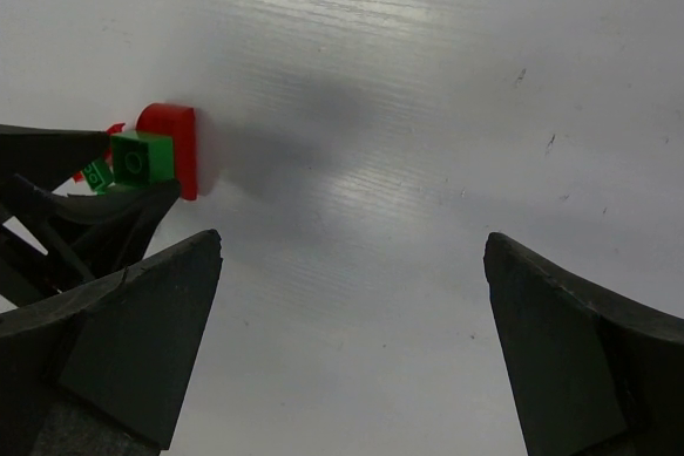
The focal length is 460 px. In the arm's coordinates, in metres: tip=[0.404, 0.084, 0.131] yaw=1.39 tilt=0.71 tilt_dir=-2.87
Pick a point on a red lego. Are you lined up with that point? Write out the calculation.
Red lego: at (171, 120)
Going straight down, the gripper lands at: (435, 170)
Offset right in the image ~ -0.164 m
Offset up in the image ~ 0.024 m
Image right, in the arm's axes = (cos(yaw), sin(yaw)) = (cos(1.39), sin(1.39)) = (0.180, 0.984)
Image up, in the arm's axes = (-sin(yaw), cos(yaw)) = (-0.984, 0.180)
Move = offset right * image right + offset up * image up = -0.164 * (0.180, 0.984) + 0.024 * (-0.984, 0.180) = (-0.053, -0.157) m
New position = tip + move = (0.404, 0.084) + (-0.053, -0.157) = (0.351, -0.073) m
Distance to move = sqrt((-0.053)**2 + (-0.157)**2) = 0.166 m
Lined up (within 0.02 m)? 0.166 >= 0.02, so no
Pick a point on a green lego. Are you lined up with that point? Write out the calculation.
Green lego: at (142, 155)
Going straight down, the gripper lands at: (435, 170)
Offset right in the image ~ -0.170 m
Offset up in the image ~ 0.005 m
Image right, in the arm's axes = (cos(yaw), sin(yaw)) = (cos(1.39), sin(1.39)) = (0.180, 0.984)
Image up, in the arm's axes = (-sin(yaw), cos(yaw)) = (-0.984, 0.180)
Move = offset right * image right + offset up * image up = -0.170 * (0.180, 0.984) + 0.005 * (-0.984, 0.180) = (-0.036, -0.166) m
New position = tip + move = (0.404, 0.084) + (-0.036, -0.166) = (0.368, -0.082) m
Distance to move = sqrt((-0.036)**2 + (-0.166)**2) = 0.170 m
Lined up (within 0.02 m)? 0.170 >= 0.02, so no
